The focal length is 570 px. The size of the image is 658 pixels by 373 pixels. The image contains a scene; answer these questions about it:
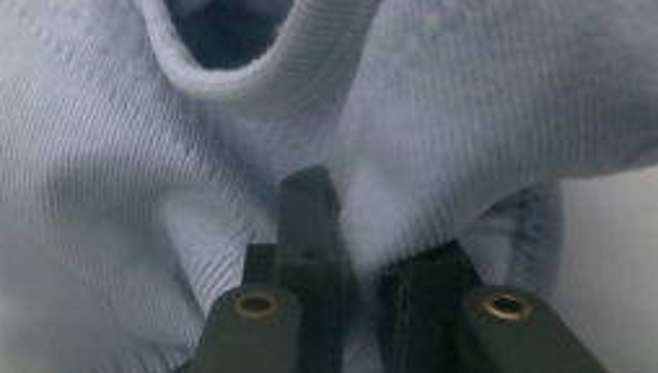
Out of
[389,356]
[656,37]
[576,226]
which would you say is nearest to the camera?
[656,37]

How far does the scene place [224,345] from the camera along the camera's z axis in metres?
0.063

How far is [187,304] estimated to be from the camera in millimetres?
114

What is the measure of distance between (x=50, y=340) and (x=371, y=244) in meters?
0.083

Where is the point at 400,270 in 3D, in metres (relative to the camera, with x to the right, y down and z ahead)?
(0.010, 0.012, 0.082)

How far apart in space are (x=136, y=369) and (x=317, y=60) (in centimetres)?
7.9

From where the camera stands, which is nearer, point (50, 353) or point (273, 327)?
point (273, 327)

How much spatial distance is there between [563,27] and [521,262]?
5.9cm

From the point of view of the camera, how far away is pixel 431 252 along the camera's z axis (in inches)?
3.21

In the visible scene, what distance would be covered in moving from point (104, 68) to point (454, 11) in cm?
6.1

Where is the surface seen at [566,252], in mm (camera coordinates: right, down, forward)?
(62, 17, 152)

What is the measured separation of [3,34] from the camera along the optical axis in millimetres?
98

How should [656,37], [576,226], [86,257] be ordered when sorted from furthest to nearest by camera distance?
[576,226] → [86,257] → [656,37]

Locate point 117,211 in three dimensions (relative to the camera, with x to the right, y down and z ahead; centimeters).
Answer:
(-4.1, 0.5, 10.7)

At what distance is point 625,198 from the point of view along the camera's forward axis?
0.159 m

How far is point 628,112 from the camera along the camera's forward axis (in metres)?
0.067

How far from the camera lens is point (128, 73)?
98 mm

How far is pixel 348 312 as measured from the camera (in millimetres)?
88

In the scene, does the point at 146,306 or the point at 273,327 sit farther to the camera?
the point at 146,306

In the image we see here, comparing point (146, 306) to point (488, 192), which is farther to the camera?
point (146, 306)

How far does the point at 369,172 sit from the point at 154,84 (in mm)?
43

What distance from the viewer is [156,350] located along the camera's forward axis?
4.62 inches

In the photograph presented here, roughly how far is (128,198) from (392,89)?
2.20 inches
